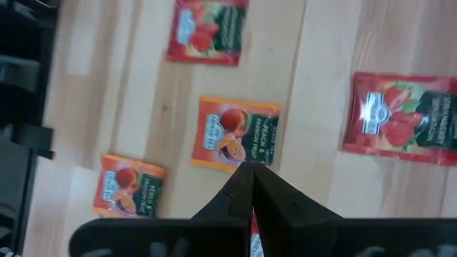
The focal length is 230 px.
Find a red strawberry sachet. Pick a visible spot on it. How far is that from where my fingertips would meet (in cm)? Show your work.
Where the fingertips would meet: at (251, 169), depth ≈ 10.9 cm
Red strawberry sachet: at (402, 128), depth ≈ 17.5 cm
Ahead = object depth − fingertip depth = 17.5 − 10.9 = 6.6 cm
Right of the fingertips ≈ 12.2 cm
Down from the fingertips ≈ -2.0 cm
Straight-line distance = √(ahead² + right² + down²) = √(6.6² + 12.2² + (-2.0)²) = 14.0 cm
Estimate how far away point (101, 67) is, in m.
0.248
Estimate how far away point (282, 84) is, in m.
0.202
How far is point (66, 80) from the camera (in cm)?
26.0
